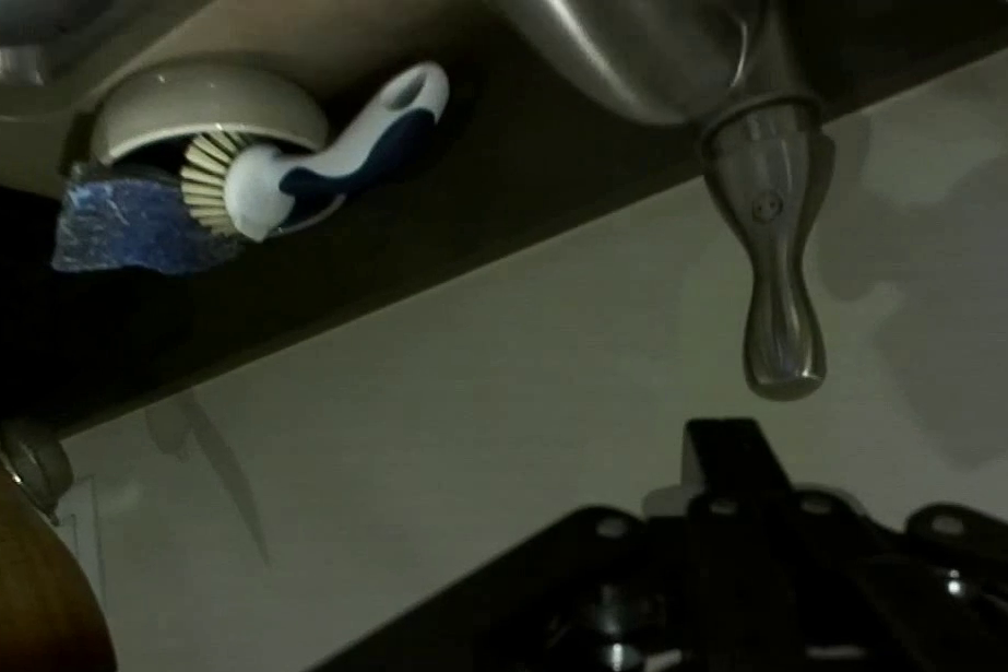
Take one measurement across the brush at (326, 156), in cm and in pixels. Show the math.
Physical span ≈ 14.3 cm
Edge pixels: (184, 202), (438, 120)
Span in the image = √((438 - 184)² + (202 - 120)²) = 267 px
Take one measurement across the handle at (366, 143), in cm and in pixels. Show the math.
Physical span ≈ 10.1 cm
Edge pixels: (296, 196), (447, 84)
Span in the image = √((447 - 296)² + (196 - 84)²) = 188 px
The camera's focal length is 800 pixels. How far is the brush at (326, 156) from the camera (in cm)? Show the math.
Distance from the camera = focal length · physical span / span in the image = 800 · 14.3 / 267 = 42.8 cm
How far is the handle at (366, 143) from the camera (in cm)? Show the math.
Distance from the camera = focal length · physical span / span in the image = 800 · 10.1 / 188 = 43.0 cm
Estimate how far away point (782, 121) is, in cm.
28.6
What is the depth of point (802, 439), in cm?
39.1
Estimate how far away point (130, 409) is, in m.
0.612
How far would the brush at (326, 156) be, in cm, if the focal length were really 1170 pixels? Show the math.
Distance from the camera = focal length · physical span / span in the image = 1170 · 14.3 / 267 = 62.7 cm
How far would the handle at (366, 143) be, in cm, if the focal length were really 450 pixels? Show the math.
Distance from the camera = focal length · physical span / span in the image = 450 · 10.1 / 188 = 24.2 cm
